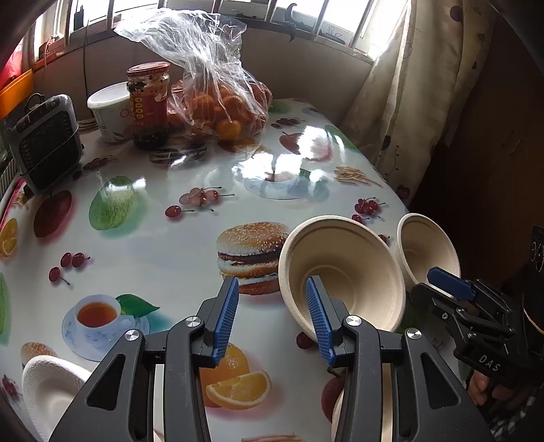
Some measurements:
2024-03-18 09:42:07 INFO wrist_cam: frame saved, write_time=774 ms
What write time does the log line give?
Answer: 774 ms
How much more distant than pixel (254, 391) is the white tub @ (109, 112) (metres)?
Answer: About 0.079 meters.
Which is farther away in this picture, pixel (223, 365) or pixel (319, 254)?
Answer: Pixel (319, 254) is deeper.
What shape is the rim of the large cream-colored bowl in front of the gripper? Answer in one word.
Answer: Round
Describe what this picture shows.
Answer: A black gripper reaches over a table with a food-patterned covering that holds several pale bowls, a jar, a tub and a clear plastic bag of orange fruit near a window.
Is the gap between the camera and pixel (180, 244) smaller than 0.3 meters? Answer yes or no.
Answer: yes
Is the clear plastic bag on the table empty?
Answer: No, there are round orange items inside it.
